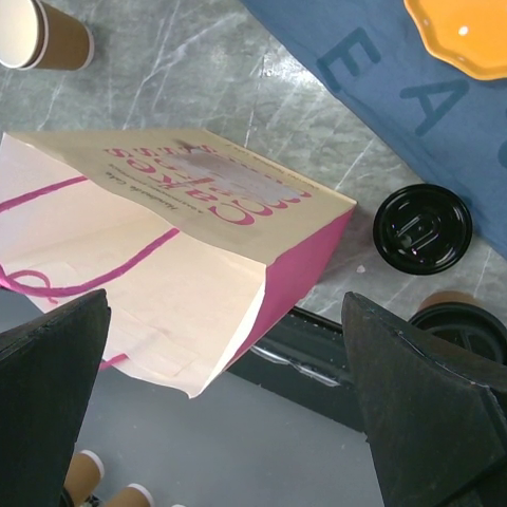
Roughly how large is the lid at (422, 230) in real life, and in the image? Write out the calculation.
True span ≈ 8.8 cm
Endpoints: (422, 184), (422, 274)
Span in pixels = 274 - 184 = 90 px
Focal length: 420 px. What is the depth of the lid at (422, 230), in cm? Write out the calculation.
Distance = focal length · true span / span in pixels = 420 · 8.8 / 90 = 41.1 cm
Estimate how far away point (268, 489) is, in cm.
59.1
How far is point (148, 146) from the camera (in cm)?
36.8
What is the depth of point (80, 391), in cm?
12.5
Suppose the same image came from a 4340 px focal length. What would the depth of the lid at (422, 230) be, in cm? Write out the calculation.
Distance = focal length · true span / span in pixels = 4340 · 8.8 / 90 = 424.4 cm
